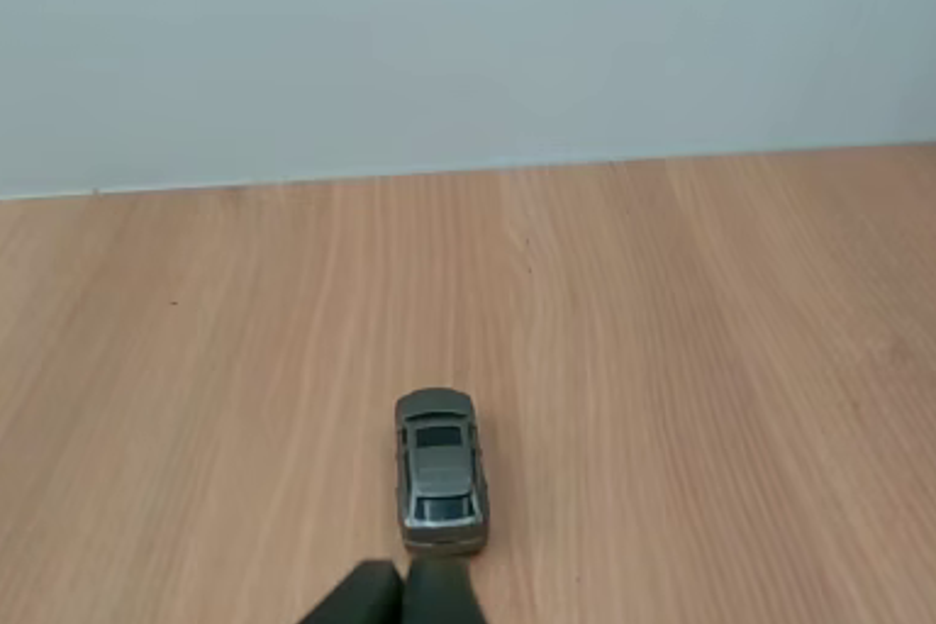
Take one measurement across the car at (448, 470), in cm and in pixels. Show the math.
Real span ≈ 2.5 cm
Opposite edges: (399, 472), (484, 470)
Span in pixels = √((484 − 399)² + (472 − 470)²) = 85 px
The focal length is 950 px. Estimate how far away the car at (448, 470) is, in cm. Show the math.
Depth = focal length × real span ÷ span in pixels = 950 × 2.5 ÷ 85 = 27.9 cm
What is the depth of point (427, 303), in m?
0.38
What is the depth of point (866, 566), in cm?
26.9
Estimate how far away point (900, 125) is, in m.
0.48
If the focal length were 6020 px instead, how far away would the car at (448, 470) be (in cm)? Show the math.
Depth = focal length × real span ÷ span in pixels = 6020 × 2.5 ÷ 85 = 177.1 cm
